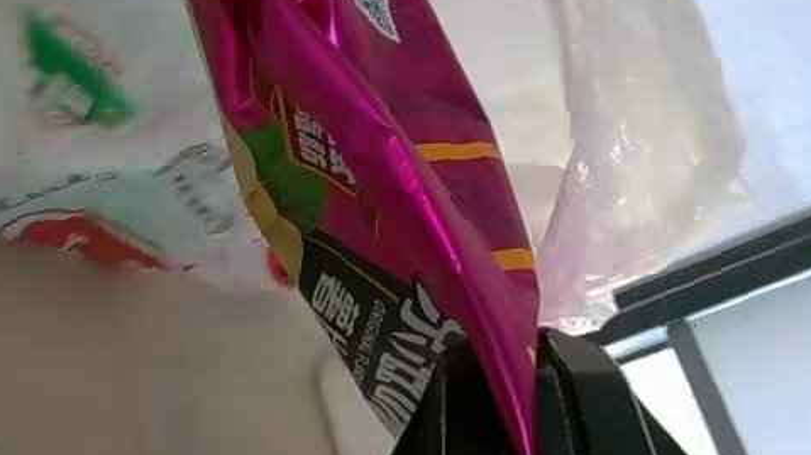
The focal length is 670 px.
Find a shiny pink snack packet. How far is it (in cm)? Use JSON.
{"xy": [369, 164], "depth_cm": 8.5}
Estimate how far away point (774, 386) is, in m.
0.740
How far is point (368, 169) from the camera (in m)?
0.086
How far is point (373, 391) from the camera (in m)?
0.123
